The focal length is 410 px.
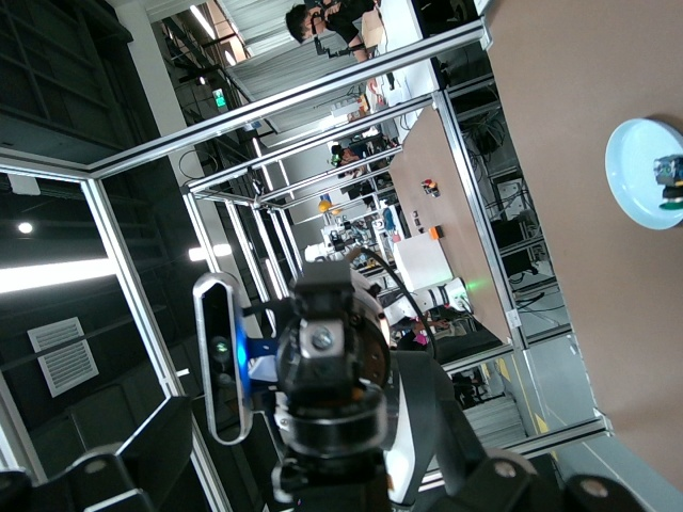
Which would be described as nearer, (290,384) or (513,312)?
(290,384)

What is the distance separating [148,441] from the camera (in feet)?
0.389

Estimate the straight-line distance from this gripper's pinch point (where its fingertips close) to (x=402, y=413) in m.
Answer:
0.254

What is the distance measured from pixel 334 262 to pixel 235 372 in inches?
4.99

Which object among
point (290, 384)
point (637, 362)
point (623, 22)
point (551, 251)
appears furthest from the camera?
point (551, 251)

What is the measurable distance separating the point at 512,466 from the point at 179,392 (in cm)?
128.6

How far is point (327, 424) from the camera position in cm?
18.2

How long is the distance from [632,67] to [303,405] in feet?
2.448

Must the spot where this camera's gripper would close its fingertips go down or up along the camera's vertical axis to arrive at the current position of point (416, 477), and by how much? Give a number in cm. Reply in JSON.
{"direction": "down", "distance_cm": 15.6}

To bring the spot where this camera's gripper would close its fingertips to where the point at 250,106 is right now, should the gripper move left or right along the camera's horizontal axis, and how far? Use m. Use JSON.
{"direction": "left", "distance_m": 0.245}

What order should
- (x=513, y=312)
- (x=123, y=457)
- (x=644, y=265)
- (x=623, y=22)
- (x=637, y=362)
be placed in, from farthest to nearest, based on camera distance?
(x=513, y=312) → (x=637, y=362) → (x=644, y=265) → (x=623, y=22) → (x=123, y=457)

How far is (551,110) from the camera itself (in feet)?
2.963

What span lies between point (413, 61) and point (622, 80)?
56.6 cm

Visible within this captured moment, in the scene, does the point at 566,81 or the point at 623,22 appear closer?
the point at 623,22

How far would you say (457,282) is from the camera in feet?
8.275

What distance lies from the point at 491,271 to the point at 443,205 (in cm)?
60.1

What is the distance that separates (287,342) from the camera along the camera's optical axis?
0.846 feet

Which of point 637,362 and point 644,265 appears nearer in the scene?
point 644,265

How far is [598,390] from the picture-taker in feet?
3.796

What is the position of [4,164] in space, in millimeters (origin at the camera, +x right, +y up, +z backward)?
(-759, 208, -915)

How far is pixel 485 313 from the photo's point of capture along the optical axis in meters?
2.168

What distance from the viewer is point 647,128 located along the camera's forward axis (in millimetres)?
639

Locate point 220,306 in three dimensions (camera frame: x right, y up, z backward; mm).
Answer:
(-84, -33, -280)

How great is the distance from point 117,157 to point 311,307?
117.4cm

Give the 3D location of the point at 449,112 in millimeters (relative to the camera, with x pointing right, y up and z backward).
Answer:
(447, 615, -1744)

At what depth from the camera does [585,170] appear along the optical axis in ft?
2.791

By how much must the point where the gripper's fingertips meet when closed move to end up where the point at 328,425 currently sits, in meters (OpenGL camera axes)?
(0.004, -0.014, -0.018)
